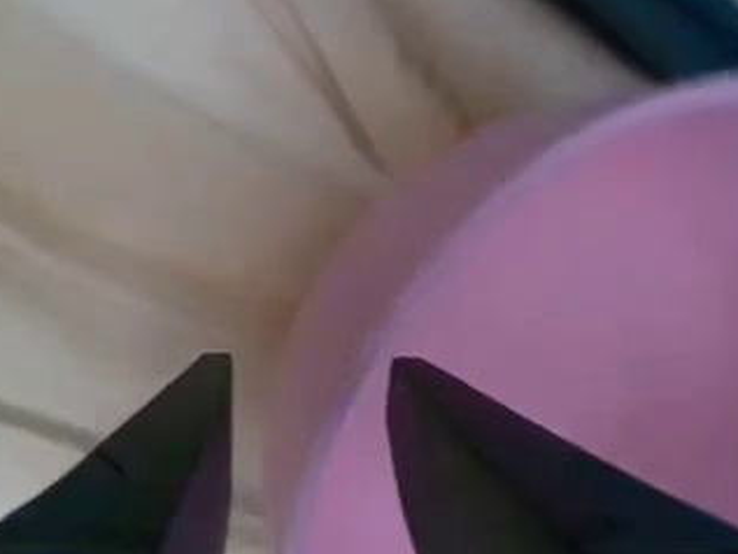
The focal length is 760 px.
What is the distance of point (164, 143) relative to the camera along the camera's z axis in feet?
0.496

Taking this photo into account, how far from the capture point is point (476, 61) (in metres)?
0.173

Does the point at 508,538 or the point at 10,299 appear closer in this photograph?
the point at 508,538

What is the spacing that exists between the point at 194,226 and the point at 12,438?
0.065 m

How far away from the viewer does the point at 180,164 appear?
155 millimetres

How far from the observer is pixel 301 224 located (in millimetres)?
172

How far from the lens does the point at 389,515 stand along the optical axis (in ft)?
0.579

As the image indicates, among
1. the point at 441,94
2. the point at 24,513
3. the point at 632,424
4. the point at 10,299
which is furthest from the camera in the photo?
the point at 632,424

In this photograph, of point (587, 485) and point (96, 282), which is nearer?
point (587, 485)

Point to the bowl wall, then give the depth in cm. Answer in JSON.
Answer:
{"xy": [666, 334], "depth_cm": 19.6}

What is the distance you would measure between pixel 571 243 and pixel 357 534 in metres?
0.079

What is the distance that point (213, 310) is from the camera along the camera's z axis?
0.171 metres

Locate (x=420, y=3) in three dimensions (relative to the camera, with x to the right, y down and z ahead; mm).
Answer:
(10, -58, 162)

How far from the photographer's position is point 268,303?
0.176 meters

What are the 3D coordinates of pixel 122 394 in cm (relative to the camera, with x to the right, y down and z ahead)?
(-5.7, 2.7, 17.0)

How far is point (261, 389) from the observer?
0.606ft

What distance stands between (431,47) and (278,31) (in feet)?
0.115

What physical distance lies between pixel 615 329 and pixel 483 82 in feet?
0.221
